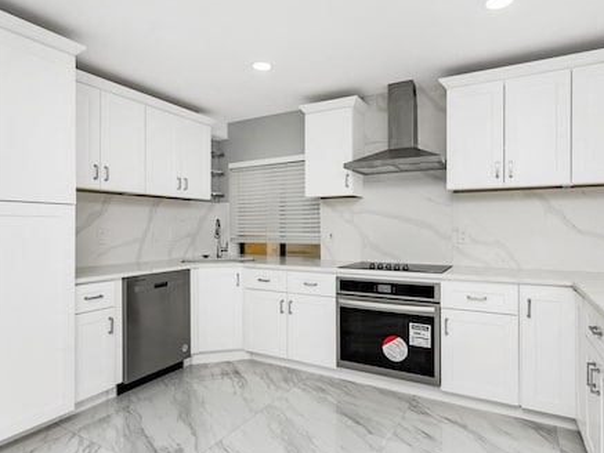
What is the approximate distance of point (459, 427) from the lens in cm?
226

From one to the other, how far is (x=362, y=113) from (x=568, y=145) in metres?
1.65

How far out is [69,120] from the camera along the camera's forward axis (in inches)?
88.5

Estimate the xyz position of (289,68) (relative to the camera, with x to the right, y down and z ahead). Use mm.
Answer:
(-92, -1204, 2834)

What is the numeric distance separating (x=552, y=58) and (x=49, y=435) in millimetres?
3875

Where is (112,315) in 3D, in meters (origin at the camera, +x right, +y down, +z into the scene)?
(-1.31, 0.62, 2.64)

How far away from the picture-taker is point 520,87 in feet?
8.22

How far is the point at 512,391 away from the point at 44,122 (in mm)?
3198

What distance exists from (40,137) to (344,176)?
7.11 feet

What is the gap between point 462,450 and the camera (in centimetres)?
202

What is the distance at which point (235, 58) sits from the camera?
2665 mm

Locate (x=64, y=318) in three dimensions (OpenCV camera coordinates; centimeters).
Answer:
(-140, 54, 224)

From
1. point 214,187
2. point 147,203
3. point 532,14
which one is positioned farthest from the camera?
point 214,187

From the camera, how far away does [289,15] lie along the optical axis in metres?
2.12

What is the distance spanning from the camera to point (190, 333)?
3.25m

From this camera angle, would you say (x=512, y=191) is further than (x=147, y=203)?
No

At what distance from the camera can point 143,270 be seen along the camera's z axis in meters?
2.91

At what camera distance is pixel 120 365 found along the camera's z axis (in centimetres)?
269

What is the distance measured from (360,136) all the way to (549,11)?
164 centimetres

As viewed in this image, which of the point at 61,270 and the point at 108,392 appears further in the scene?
the point at 108,392

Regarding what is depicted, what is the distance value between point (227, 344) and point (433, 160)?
7.65ft

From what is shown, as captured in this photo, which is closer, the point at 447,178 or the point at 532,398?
the point at 532,398

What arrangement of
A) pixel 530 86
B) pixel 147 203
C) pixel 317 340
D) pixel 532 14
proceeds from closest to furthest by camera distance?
pixel 532 14, pixel 530 86, pixel 317 340, pixel 147 203
